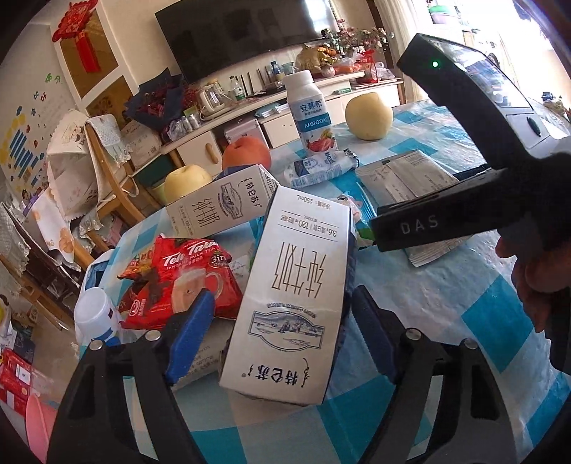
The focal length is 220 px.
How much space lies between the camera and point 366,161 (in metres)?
0.285

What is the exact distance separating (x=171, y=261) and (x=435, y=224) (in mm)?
202

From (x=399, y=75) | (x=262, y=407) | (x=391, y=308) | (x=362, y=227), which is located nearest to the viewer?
(x=262, y=407)

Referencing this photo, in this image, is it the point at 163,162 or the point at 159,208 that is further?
the point at 159,208

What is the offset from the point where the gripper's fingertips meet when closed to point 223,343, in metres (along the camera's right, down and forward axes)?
(-0.041, 0.043, 0.007)

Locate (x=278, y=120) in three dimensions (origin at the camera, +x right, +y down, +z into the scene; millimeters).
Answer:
(-21, -696, 1225)

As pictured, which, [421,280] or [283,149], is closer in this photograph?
[421,280]

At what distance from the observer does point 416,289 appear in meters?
0.141

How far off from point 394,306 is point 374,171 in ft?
0.535

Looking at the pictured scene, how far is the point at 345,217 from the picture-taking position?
0.138 meters

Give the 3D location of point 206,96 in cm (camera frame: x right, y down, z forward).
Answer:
(-45.6, -82.0, 107.8)

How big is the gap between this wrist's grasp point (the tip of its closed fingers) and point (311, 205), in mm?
55

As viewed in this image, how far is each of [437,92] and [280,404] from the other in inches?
7.98

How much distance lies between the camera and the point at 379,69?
1.127 m

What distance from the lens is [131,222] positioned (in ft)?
5.230

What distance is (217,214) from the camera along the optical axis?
23.7 cm

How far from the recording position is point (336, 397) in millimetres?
108

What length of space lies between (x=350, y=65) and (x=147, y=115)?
1.356m

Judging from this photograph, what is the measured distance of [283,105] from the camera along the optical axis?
4.073 feet

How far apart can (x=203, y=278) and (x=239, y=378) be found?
89 millimetres

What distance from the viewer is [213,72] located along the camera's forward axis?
114.3 centimetres

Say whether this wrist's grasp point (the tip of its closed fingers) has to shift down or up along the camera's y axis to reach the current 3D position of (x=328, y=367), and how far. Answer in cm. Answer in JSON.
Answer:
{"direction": "down", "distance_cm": 3.2}

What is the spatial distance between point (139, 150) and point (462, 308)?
1679 millimetres

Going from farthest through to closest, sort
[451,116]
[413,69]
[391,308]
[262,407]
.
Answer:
[451,116] > [391,308] > [262,407] > [413,69]

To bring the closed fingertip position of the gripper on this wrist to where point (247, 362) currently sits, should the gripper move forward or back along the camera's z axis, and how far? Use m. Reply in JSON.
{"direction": "back", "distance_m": 0.041}

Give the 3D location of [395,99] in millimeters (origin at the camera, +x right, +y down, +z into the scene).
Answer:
(877, -1033, 1288)

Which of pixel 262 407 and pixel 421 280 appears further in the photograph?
pixel 421 280
